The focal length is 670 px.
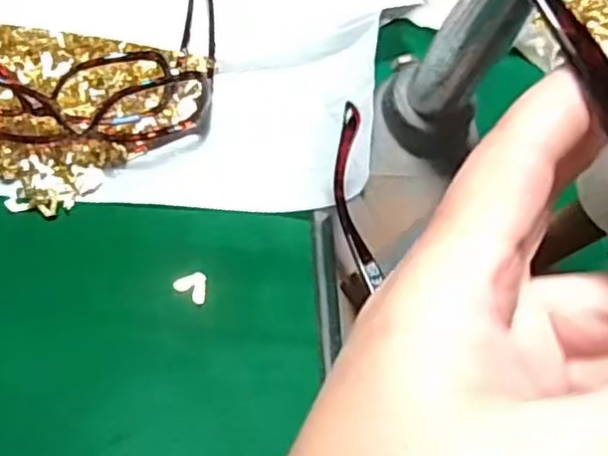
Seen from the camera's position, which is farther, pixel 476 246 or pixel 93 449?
pixel 93 449

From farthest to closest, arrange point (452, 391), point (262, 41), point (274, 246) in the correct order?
point (262, 41)
point (274, 246)
point (452, 391)

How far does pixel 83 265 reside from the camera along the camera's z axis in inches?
13.05

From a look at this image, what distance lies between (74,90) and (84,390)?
157mm

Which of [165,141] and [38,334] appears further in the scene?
[165,141]

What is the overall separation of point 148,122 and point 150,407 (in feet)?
0.49

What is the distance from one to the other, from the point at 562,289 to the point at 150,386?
206 millimetres

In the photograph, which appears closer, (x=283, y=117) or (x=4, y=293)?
(x=4, y=293)

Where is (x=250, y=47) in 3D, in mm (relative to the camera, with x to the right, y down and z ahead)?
(-33, -109, 393)

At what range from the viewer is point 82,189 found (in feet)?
1.12

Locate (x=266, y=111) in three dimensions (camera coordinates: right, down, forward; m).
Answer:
(-0.023, -0.066, 0.372)

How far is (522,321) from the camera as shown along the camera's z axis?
16.8cm

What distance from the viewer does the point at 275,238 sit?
0.34 m

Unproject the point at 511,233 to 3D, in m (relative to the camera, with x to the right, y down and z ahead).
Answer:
(0.042, 0.001, 0.147)

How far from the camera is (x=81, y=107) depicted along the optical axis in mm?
349

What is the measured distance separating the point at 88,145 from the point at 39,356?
0.364 feet

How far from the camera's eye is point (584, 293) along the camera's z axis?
16.9 centimetres

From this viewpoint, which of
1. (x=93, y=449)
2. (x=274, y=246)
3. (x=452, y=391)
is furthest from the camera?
(x=274, y=246)

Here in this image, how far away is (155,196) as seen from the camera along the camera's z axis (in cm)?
35.0

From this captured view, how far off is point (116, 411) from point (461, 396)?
21.9 centimetres

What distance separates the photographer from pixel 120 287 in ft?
1.09

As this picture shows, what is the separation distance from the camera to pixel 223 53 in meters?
0.39
